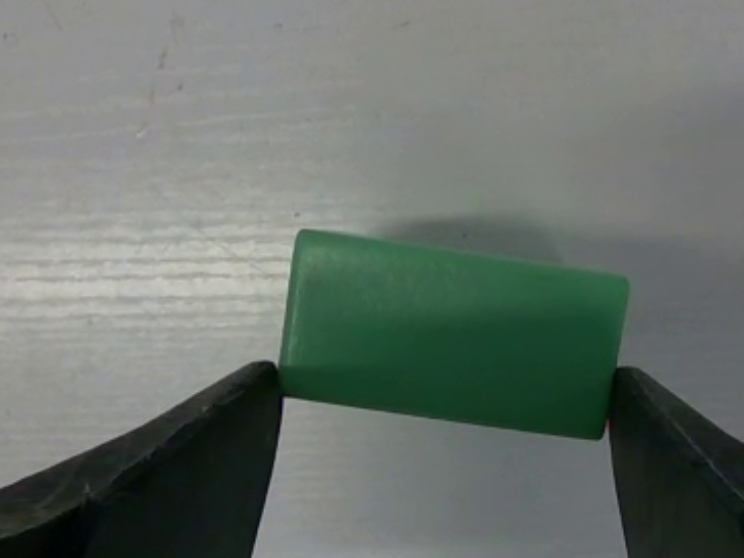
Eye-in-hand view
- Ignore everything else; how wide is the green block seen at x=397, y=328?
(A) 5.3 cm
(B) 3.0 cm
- (B) 3.0 cm
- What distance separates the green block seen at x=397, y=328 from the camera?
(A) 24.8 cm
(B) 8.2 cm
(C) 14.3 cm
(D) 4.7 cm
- (C) 14.3 cm
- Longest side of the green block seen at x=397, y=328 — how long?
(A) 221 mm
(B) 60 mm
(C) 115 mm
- (B) 60 mm
